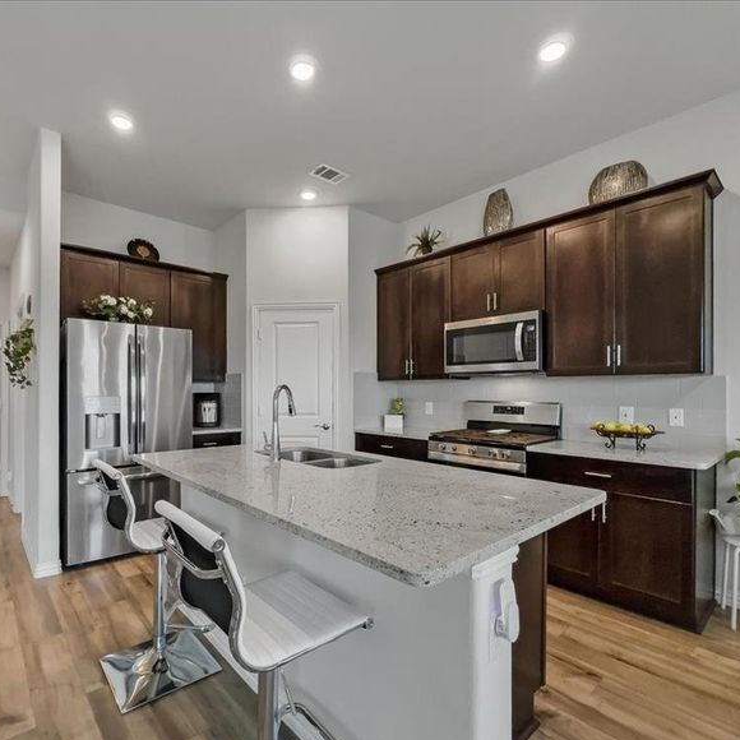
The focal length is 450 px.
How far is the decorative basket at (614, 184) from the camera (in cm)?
295.1
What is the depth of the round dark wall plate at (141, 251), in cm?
430.9
